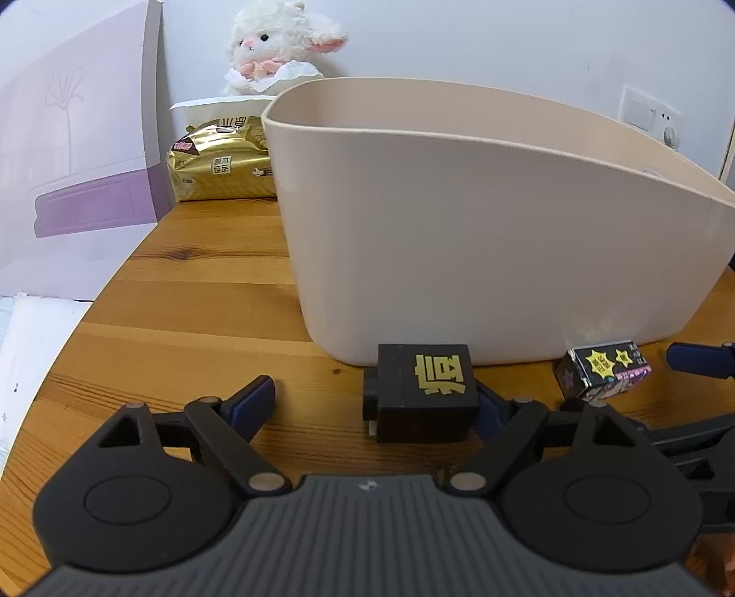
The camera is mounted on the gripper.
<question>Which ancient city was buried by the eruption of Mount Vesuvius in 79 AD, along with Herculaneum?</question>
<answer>Pompeii was buried by that eruption.</answer>
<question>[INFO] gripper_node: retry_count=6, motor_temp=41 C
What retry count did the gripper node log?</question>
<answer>6</answer>
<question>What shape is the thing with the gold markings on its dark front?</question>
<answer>Roughly a cube</answer>
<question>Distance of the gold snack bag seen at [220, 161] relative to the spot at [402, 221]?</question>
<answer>Roughly 27.9 centimetres.</answer>
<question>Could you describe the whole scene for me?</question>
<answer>A large pale beige bin sits on a wooden table, with a black box bearing gold markings and a smaller dark box with yellow stars in front of it. Behind the bin are a shiny gold pack and a white lamb plush, near a pale wall with a socket. A dark gripper fills the bottom of the view.</answer>
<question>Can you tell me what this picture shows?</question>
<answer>It shows a black gripper in front of a large pale bin on a wooden table, with two small boxes beside the bin and a fluffy lamb plush in the background.</answer>
